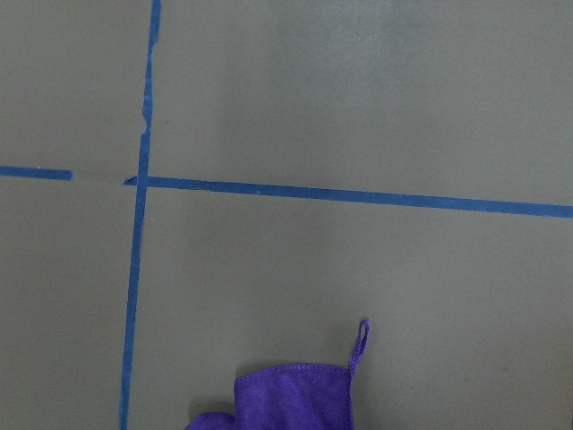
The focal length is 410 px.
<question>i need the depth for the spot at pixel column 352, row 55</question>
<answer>36.9 cm</answer>
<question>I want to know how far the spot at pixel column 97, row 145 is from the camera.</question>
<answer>39.8 cm</answer>
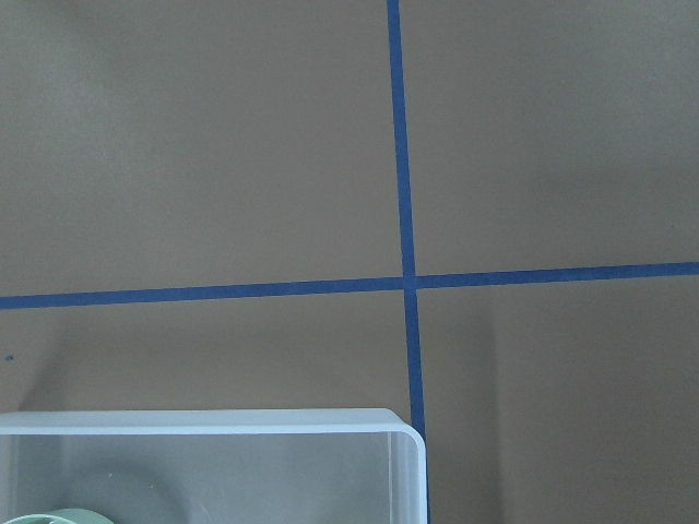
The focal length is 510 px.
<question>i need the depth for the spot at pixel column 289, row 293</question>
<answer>39.7 cm</answer>
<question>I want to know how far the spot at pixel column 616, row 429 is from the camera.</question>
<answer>37.7 cm</answer>
